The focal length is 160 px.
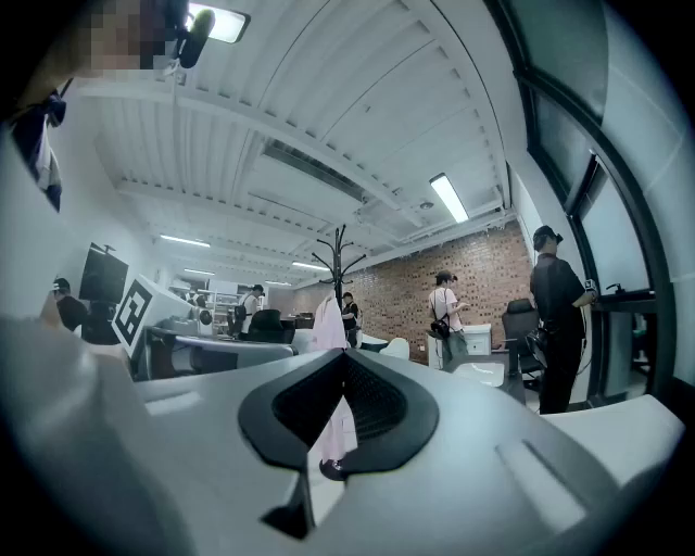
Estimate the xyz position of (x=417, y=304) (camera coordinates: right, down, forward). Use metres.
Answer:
(1.492, 0.670, 3.276)

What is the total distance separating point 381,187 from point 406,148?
0.64 m

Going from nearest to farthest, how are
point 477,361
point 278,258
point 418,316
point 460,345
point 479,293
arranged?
point 477,361 < point 460,345 < point 479,293 < point 418,316 < point 278,258

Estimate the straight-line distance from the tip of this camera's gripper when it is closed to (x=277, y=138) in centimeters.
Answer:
189.9

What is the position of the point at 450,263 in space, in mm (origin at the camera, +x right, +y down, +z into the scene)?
(1997, -183, 2873)

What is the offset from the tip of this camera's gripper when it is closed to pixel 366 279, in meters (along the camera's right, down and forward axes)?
(0.557, 0.136, 4.421)

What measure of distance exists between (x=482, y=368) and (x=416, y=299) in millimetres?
2658

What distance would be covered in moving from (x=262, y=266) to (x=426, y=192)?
498.3 centimetres

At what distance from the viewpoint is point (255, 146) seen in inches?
58.56

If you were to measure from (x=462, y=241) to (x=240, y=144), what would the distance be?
3.78 meters

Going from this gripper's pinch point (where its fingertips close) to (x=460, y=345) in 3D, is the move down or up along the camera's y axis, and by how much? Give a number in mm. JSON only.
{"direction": "down", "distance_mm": 892}

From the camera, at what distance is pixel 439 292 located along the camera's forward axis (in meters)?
2.08

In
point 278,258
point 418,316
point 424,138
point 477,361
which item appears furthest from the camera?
point 278,258

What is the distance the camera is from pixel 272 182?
1682mm

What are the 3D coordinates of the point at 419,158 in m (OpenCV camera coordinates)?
(0.911, -1.433, 1.711)

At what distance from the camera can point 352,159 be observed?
1.78 m

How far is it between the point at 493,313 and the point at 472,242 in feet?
4.27

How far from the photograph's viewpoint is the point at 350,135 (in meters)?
1.47

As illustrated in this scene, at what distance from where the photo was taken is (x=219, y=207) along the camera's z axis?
230.3 centimetres

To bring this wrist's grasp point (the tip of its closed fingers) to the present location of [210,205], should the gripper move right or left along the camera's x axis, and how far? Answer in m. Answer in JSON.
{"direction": "left", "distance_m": 2.300}

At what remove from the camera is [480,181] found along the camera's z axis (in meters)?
1.92

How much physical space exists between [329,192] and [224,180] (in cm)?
162.3

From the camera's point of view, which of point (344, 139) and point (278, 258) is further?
point (278, 258)

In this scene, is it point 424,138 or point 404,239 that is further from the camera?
point 404,239

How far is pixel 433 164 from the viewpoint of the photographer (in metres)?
1.77

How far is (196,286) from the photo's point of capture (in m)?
4.06

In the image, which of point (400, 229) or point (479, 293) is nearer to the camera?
point (479, 293)
